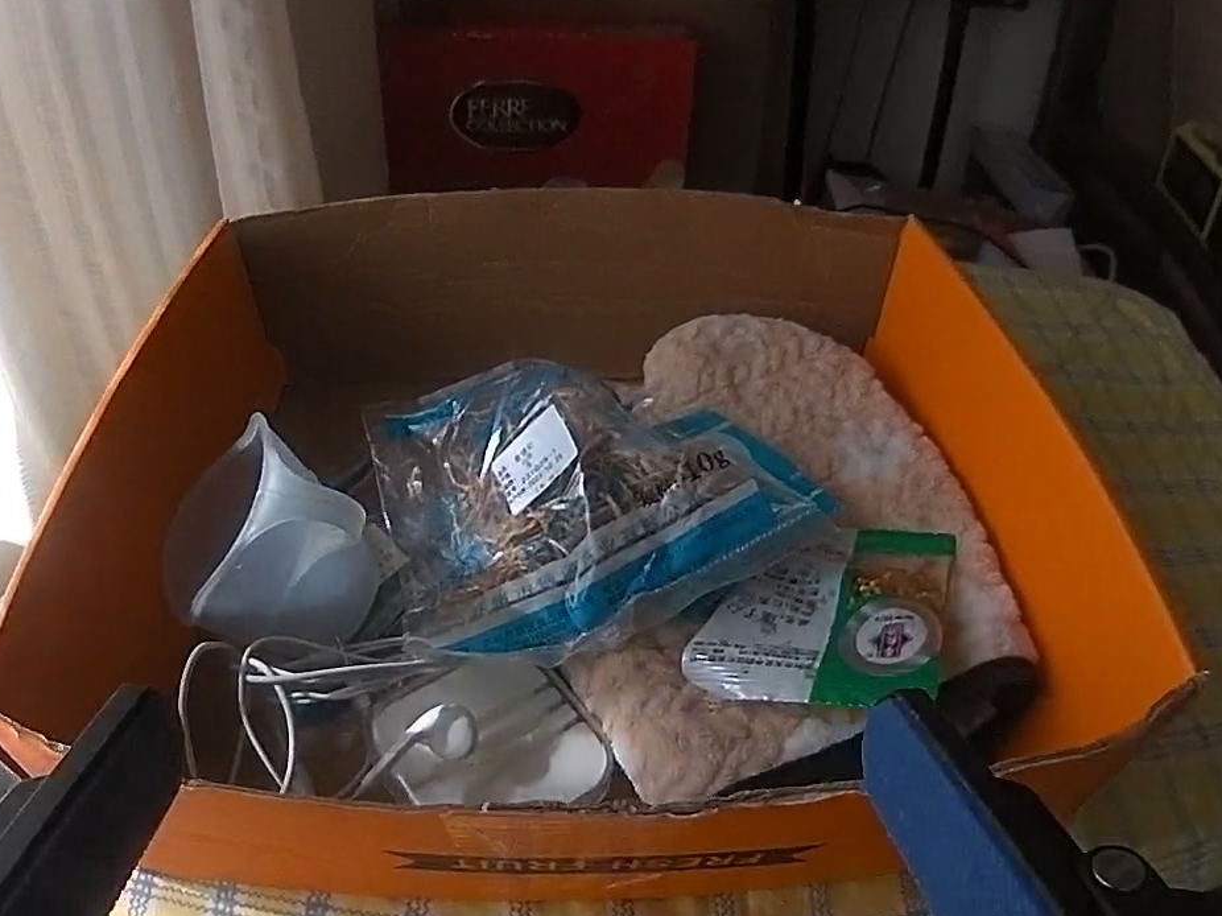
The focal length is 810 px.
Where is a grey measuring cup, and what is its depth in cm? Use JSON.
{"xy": [279, 549], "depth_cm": 23.2}
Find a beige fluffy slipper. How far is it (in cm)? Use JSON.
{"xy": [820, 417], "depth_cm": 31.3}
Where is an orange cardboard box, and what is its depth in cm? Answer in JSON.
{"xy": [1044, 457], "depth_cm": 21.6}
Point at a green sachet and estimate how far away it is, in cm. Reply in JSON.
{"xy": [872, 628], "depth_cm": 22.9}
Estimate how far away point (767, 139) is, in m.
1.007
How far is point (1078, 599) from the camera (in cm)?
19.2
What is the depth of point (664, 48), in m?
0.650
